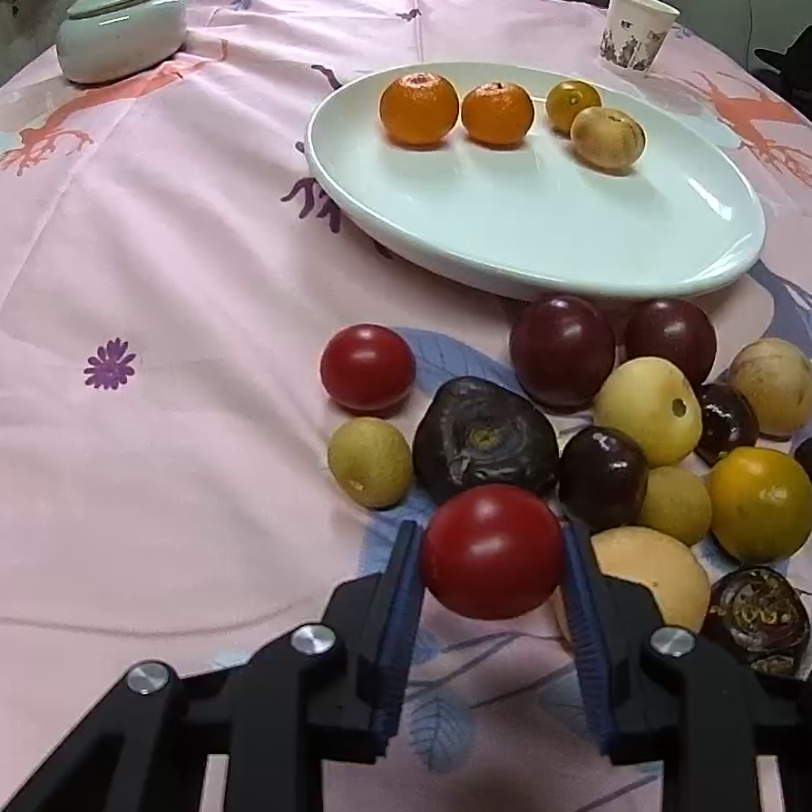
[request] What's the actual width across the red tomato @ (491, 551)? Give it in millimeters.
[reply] 30 mm
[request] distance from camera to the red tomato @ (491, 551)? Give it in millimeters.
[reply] 107 mm
